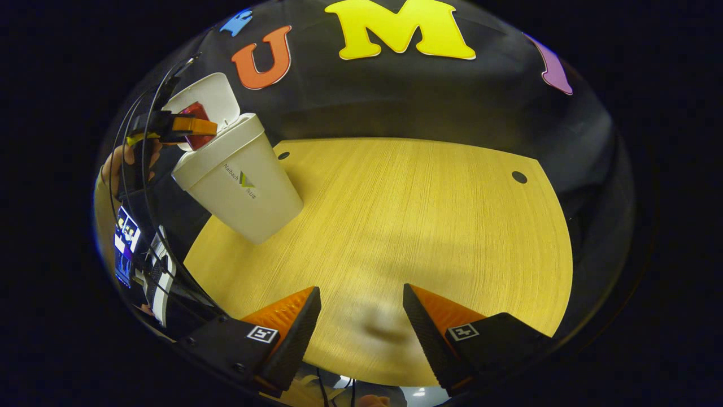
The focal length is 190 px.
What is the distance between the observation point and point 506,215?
326mm

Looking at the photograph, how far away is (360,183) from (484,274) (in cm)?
38.3

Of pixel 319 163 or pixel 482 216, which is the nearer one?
pixel 482 216

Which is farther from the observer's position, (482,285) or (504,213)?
(504,213)

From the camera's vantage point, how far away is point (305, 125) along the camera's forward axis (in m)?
0.61

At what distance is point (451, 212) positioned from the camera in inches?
14.42

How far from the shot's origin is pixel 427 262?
1.012 feet

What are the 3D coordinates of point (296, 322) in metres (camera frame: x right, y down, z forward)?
(-0.041, 0.080, 0.085)

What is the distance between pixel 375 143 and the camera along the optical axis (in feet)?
1.95

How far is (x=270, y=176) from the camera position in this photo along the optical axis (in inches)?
12.94

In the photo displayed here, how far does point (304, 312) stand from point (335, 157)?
558mm

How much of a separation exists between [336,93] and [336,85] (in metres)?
0.04

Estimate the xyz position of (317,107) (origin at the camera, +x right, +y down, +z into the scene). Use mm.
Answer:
(-155, -393, 515)

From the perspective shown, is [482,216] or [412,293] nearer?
[412,293]

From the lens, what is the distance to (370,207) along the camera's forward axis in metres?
0.42

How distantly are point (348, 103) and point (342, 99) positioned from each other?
2.7 centimetres

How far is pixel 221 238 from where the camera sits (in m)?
0.45
